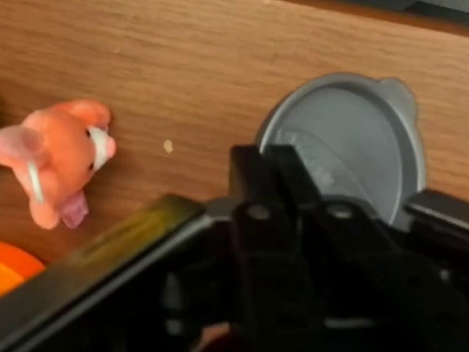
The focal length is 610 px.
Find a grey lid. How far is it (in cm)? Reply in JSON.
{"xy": [345, 117], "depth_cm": 19.0}
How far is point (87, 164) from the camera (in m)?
0.23
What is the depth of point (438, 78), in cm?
26.3
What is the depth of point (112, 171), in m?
0.28
